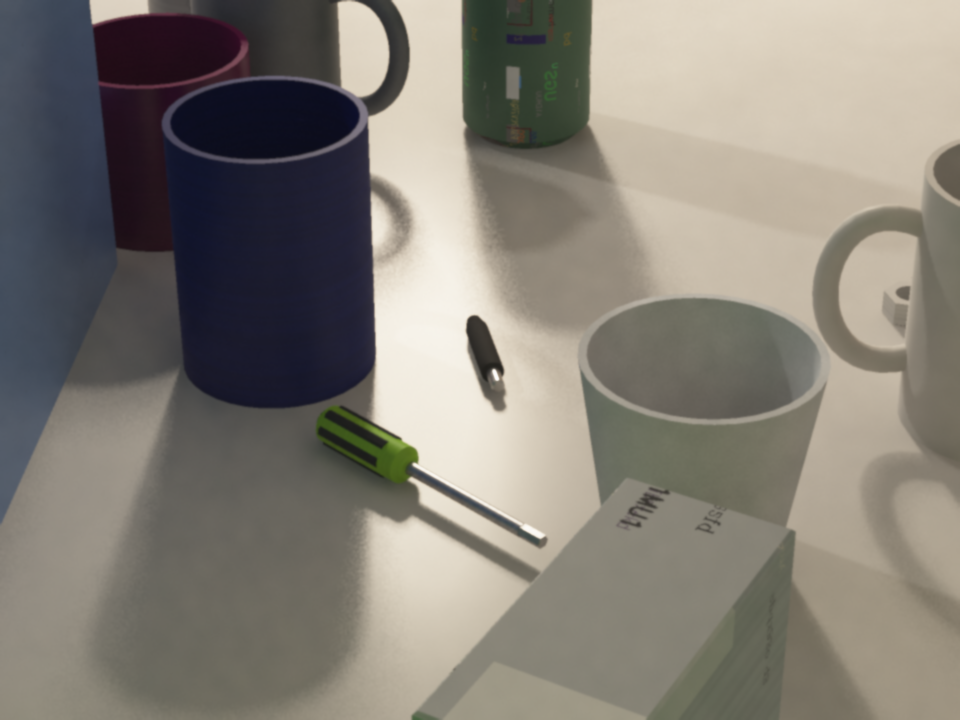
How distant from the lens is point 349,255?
2.640ft

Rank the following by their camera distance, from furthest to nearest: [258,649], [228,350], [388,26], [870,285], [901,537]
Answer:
[388,26] → [870,285] → [228,350] → [901,537] → [258,649]

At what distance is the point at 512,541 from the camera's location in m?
0.748

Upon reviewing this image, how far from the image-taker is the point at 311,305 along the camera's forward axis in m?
0.803

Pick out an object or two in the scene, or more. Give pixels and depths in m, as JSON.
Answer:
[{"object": "mug", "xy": [928, 307], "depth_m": 0.774}, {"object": "plug", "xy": [485, 352], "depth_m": 0.839}]

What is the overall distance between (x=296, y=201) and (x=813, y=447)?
0.213 m

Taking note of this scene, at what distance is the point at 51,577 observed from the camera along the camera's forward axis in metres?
0.731

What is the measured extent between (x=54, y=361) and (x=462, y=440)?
16.2cm

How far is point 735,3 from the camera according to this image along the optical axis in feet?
3.846

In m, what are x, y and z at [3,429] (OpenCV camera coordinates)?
(-0.169, 0.025, 0.757)

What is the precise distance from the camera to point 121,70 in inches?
38.03

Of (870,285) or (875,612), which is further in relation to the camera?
(870,285)

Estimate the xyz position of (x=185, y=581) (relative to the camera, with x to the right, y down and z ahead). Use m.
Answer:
(-0.101, 0.076, 0.729)

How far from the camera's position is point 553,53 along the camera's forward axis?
98.7cm

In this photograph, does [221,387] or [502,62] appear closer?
[221,387]

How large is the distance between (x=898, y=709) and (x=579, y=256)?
31.1 centimetres

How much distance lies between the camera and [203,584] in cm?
72.8

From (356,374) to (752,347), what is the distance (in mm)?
175
